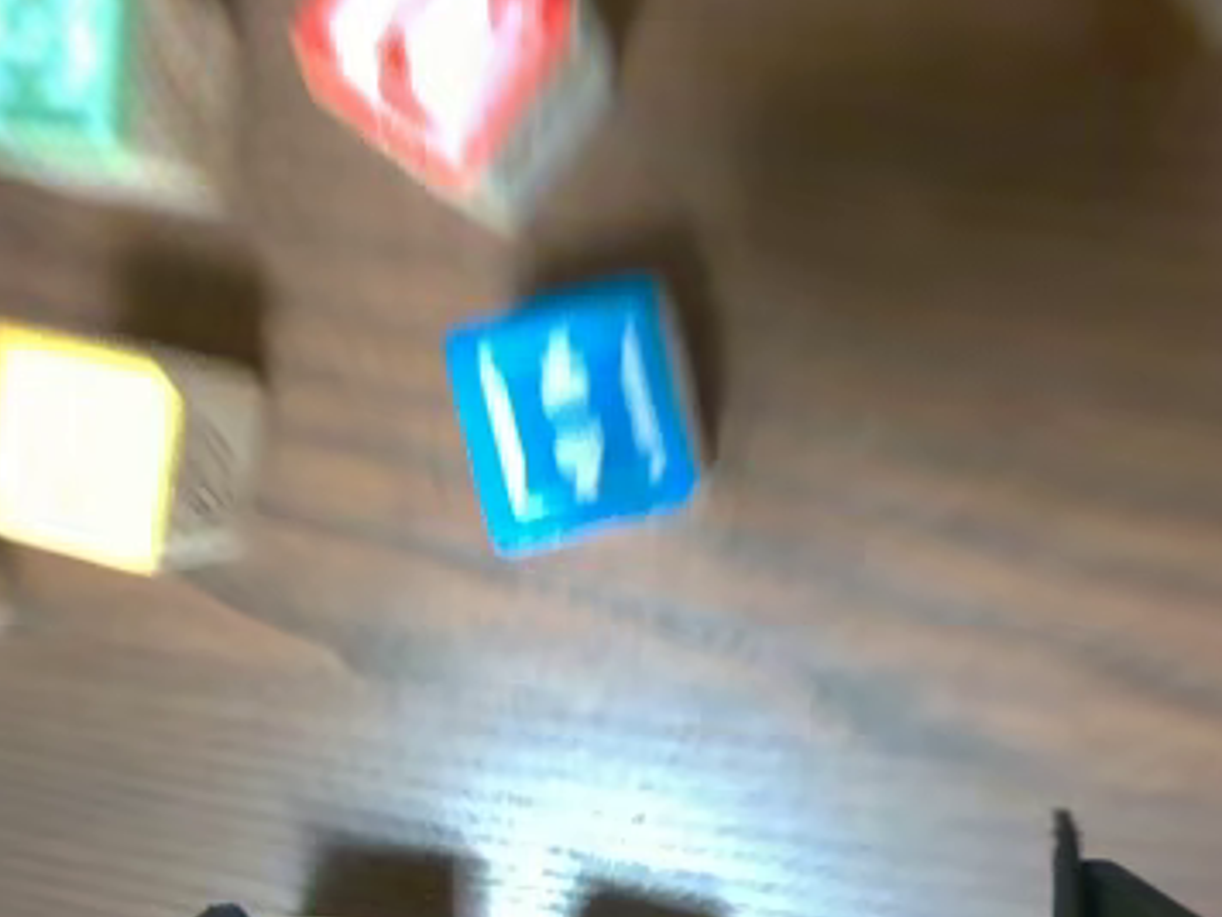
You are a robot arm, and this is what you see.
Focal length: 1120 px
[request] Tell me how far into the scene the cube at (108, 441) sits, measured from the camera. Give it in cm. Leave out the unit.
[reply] 16.5
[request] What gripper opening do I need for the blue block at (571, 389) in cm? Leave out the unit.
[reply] 3.2
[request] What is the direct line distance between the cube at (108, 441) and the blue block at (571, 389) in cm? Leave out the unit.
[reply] 7.1
